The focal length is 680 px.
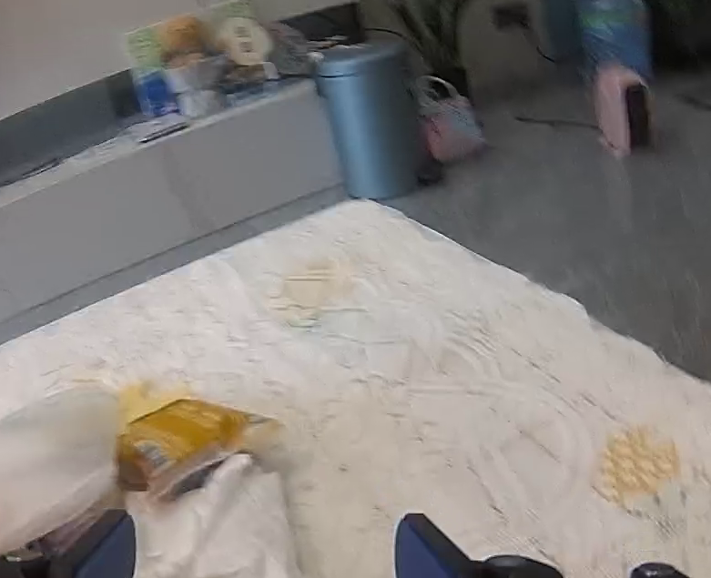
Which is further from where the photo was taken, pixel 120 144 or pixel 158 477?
pixel 120 144

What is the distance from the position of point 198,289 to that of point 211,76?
1328mm

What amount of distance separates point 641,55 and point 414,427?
230.5cm

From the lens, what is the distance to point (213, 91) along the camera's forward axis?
1775 mm

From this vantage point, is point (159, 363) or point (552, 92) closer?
point (159, 363)

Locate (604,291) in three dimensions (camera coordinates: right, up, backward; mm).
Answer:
(464, 3, -1217)

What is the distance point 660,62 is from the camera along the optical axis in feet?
8.025

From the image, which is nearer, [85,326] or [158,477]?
[158,477]

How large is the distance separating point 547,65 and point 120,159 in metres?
1.612

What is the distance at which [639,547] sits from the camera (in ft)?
0.944

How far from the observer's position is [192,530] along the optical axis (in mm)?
292

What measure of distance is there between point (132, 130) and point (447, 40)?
96.5 centimetres

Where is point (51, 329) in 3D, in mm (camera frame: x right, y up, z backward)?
(-289, -35, -606)

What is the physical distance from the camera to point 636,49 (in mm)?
2223

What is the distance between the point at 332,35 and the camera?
2.017m

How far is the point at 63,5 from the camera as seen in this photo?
1.625 m

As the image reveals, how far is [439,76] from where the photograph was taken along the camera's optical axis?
1.967m

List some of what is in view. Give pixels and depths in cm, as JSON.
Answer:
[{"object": "folded white cloth", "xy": [51, 468], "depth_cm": 32.7}, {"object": "crumpled white fabric", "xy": [231, 561], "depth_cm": 27.8}]
